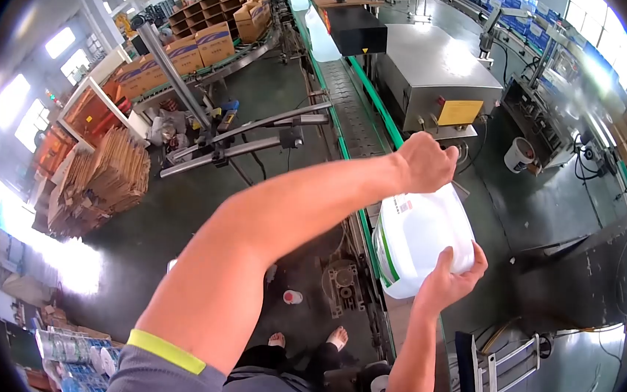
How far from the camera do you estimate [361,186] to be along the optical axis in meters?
0.251

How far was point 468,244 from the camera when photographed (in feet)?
0.942

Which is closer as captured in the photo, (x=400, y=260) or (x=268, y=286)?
(x=400, y=260)

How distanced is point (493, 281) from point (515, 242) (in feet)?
2.055

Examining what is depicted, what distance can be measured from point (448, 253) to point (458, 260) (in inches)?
0.82

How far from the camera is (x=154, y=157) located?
238.4 cm

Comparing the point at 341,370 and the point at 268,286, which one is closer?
the point at 341,370

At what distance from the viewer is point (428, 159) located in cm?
31.4

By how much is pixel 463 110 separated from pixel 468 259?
2.506 feet

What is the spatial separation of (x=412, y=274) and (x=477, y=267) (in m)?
0.117

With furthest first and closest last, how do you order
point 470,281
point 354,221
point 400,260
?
point 354,221, point 400,260, point 470,281

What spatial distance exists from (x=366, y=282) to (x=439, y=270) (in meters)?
0.384

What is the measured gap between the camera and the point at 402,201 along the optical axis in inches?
15.69

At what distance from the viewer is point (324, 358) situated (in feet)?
4.007

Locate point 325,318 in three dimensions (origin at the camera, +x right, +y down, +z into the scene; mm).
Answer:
(73, 814, 1356)

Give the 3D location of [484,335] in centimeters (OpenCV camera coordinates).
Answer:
(119.3, 96.7, 101.7)

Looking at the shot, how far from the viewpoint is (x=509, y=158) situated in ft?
5.402

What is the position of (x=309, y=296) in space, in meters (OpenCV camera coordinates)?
(-0.034, 0.694, 1.472)

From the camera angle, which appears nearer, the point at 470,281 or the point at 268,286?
the point at 470,281

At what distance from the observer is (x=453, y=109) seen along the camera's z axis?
74.1 centimetres

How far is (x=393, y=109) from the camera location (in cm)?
91.8

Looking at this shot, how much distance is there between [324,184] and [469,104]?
0.883 m

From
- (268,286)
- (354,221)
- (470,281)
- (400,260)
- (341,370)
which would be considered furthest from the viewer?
(268,286)
